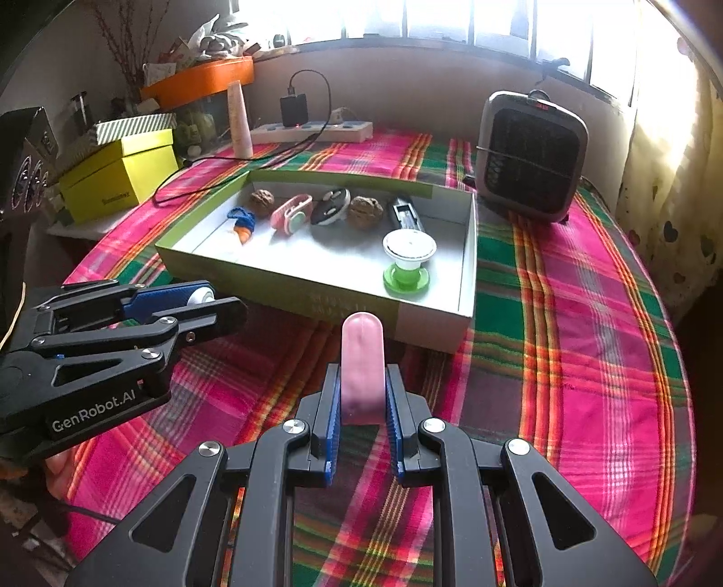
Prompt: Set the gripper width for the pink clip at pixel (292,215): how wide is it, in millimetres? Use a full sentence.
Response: The true width of the pink clip at pixel (292,215) is 44 millimetres.

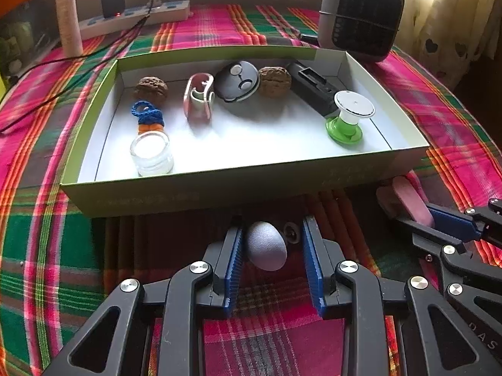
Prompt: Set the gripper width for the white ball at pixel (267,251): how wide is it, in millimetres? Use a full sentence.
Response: The true width of the white ball at pixel (267,251) is 18 millimetres.

